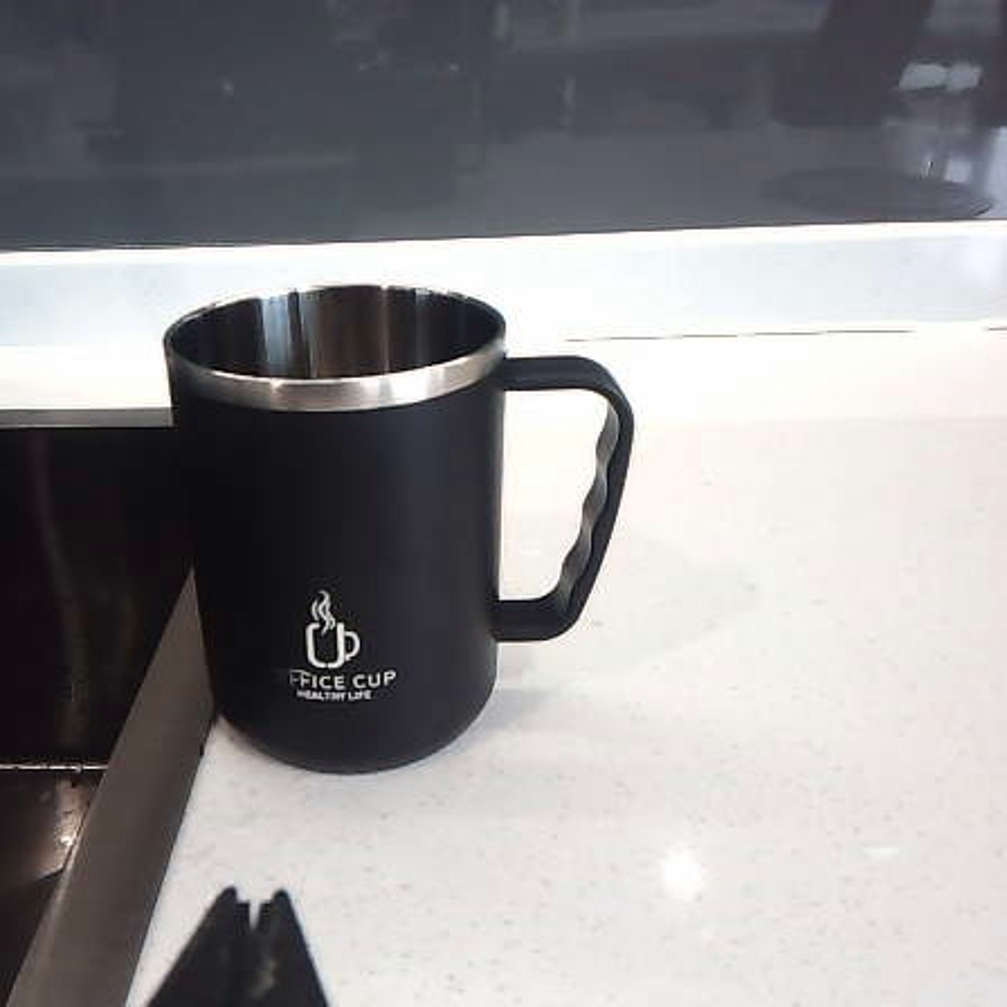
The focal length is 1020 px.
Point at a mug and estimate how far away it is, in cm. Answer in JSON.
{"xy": [333, 410], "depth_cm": 21.6}
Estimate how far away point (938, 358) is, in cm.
53.5
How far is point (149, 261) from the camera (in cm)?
58.7
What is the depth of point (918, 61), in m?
0.540
